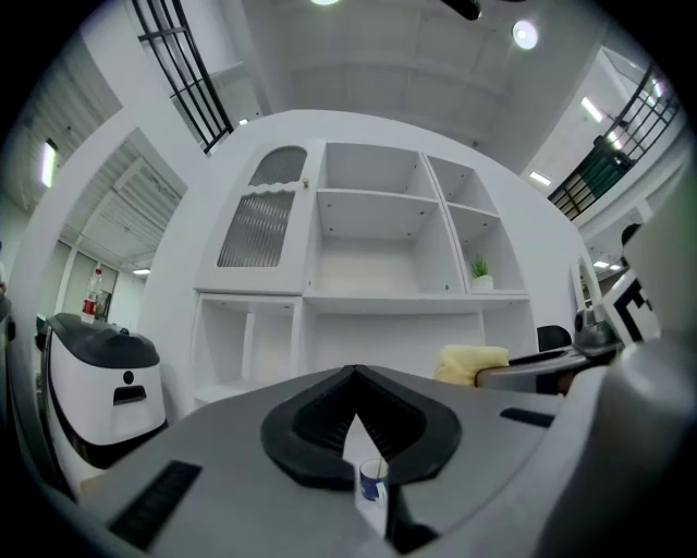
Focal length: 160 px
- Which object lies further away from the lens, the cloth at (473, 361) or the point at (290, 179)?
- The point at (290, 179) is more distant.
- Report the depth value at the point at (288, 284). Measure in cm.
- Roughly 34.0 centimetres.
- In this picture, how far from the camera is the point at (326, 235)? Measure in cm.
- About 66.8 centimetres from the camera.
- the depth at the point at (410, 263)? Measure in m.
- Roughly 0.666 metres.
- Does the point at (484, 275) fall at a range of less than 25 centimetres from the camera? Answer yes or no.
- no
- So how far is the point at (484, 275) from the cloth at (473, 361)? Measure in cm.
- Best guess: 41.7 centimetres.
